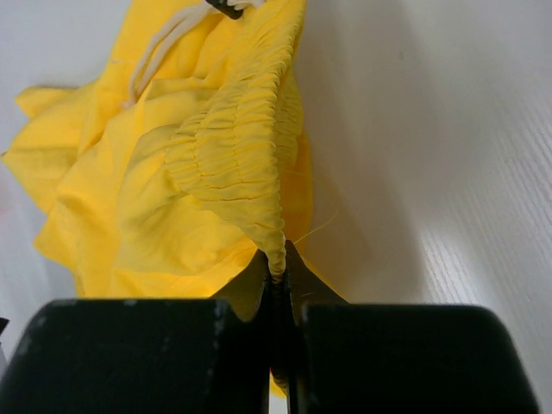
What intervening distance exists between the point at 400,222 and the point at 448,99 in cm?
8.2

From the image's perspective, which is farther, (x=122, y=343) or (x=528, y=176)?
(x=528, y=176)

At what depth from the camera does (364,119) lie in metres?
0.230

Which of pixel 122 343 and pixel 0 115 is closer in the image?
pixel 122 343

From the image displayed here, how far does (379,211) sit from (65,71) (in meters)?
0.427

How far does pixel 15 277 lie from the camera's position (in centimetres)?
61.1

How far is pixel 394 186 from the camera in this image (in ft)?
0.741

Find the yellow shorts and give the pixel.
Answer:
[172,172]

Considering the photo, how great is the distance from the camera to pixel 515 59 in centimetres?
18.2

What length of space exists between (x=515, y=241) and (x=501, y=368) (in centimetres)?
19.8

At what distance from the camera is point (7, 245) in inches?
24.03

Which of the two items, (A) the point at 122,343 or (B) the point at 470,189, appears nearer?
(A) the point at 122,343

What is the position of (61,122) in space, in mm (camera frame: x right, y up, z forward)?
(-246, 98, 376)

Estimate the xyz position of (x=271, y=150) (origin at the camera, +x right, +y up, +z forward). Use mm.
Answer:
(-4, 25, 142)

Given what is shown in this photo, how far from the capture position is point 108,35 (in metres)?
0.365

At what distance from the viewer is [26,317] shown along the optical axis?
616 millimetres

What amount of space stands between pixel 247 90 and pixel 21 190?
1.813ft

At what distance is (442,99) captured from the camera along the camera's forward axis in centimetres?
20.3
